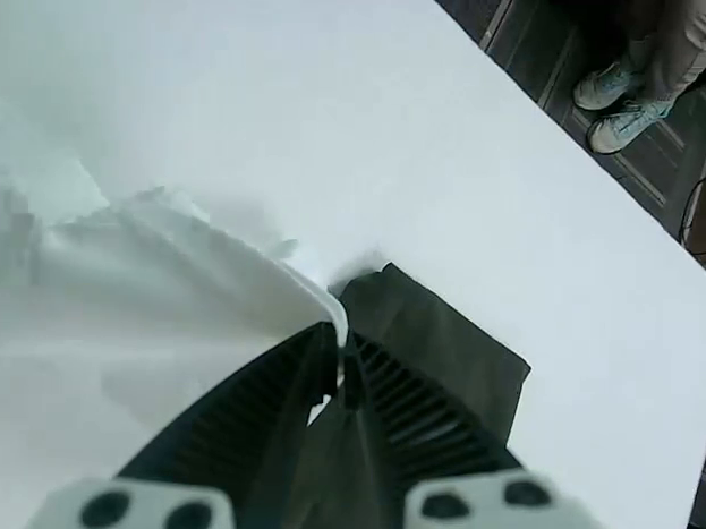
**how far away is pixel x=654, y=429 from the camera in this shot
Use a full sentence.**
From where the picture was taken, pixel x=654, y=429 is about 40.4 cm away.

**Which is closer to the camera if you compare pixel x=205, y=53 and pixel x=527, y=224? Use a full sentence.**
Comparing how far pixel x=205, y=53 and pixel x=527, y=224 are from the camera, the nearer is pixel x=205, y=53.

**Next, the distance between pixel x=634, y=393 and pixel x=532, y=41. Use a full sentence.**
distance from pixel x=634, y=393 to pixel x=532, y=41 is roughly 116.2 cm

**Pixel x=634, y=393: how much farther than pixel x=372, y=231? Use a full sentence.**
In this image, pixel x=634, y=393 is behind pixel x=372, y=231 by roughly 7.7 cm.

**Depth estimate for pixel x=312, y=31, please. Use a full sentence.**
Seen from the camera, pixel x=312, y=31 lies at a depth of 31.9 cm.

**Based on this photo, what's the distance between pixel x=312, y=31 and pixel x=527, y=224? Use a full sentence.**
The vector from pixel x=312, y=31 to pixel x=527, y=224 has a length of 20.0 cm.

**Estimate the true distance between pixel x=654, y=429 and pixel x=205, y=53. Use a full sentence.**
The real-world distance between pixel x=654, y=429 and pixel x=205, y=53 is approximately 42.5 cm.

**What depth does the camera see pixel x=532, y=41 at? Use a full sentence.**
Relative to the camera, pixel x=532, y=41 sits at a depth of 131.4 cm.

